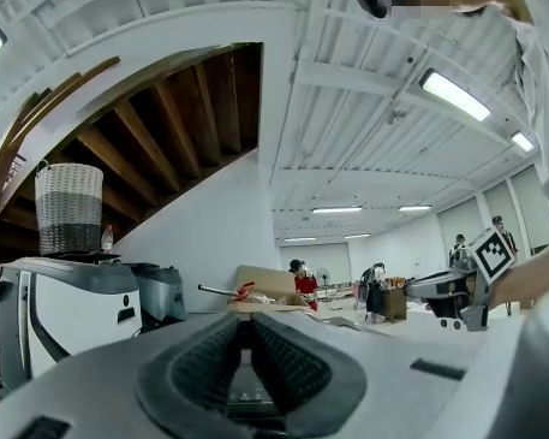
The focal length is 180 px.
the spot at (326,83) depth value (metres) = 1.28
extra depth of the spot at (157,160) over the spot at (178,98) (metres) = 0.23
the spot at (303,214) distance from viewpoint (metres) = 4.53
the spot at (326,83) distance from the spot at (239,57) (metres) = 0.70
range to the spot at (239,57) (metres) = 1.09
